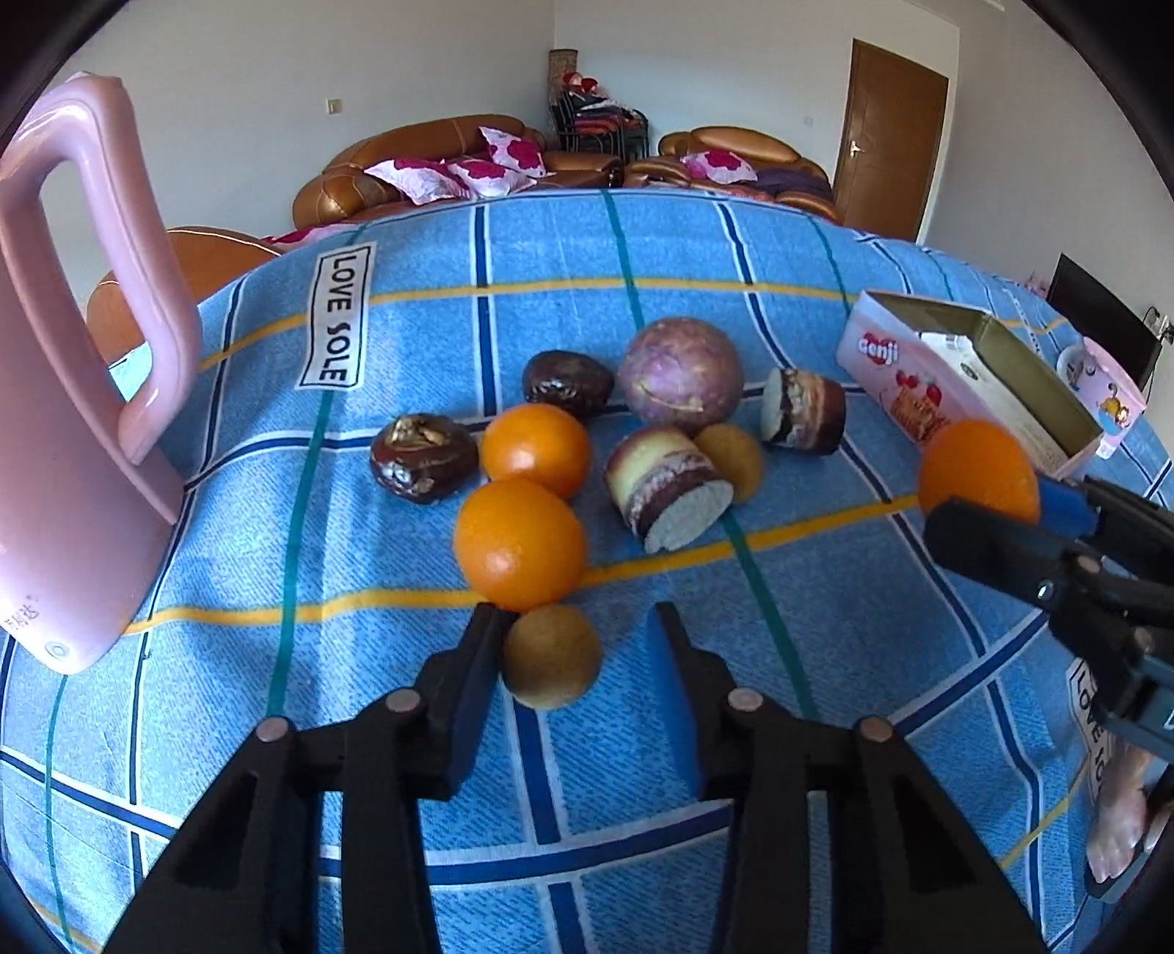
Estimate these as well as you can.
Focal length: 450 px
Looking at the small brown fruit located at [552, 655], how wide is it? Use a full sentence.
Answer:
A gripper closing on the small brown fruit located at [552, 655] needs an opening of about 1.0 in.
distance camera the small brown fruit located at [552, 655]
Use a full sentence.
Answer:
From the viewpoint of this photo, the small brown fruit located at [552, 655] is 4.0 in away.
